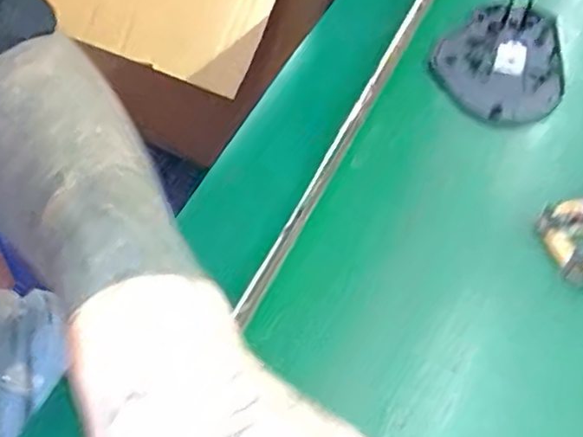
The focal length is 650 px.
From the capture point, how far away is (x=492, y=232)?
0.430 m

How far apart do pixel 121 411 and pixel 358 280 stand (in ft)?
1.135

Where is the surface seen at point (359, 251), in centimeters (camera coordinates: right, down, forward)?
(5.1, 2.5, 49.4)

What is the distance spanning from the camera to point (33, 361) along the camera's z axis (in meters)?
0.407

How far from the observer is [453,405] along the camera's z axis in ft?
1.578

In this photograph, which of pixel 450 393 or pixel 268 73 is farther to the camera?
pixel 268 73

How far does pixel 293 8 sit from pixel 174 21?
11.3cm

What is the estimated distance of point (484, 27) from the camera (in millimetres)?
426

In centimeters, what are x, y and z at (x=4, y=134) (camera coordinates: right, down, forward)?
(-12.0, -3.5, 26.4)

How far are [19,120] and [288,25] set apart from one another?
39.2cm

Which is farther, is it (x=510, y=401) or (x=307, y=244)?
(x=307, y=244)

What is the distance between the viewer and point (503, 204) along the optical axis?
41.5 centimetres

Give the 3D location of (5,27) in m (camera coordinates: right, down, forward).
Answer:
(-0.129, -0.087, 0.285)

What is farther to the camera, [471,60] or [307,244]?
[307,244]

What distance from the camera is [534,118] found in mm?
376

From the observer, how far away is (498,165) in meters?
0.400

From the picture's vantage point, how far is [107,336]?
7.24 inches

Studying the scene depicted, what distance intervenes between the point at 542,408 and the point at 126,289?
1.157 feet

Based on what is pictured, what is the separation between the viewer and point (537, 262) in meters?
0.425

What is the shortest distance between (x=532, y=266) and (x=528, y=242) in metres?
0.017

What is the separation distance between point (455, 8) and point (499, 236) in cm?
15.5

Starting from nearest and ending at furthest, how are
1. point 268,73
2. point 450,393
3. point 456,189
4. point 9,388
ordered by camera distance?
1. point 9,388
2. point 456,189
3. point 450,393
4. point 268,73

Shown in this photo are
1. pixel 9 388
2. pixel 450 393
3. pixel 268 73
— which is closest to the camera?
pixel 9 388
